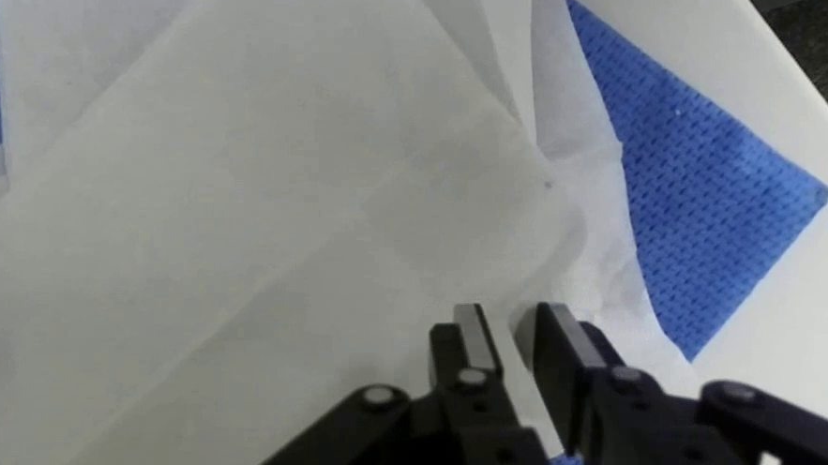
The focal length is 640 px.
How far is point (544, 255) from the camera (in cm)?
18.7
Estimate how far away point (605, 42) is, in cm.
18.5
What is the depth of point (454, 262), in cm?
18.8
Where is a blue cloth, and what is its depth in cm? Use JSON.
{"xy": [725, 202], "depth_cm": 19.1}
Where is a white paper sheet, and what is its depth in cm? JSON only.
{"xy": [458, 221], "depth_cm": 18.6}
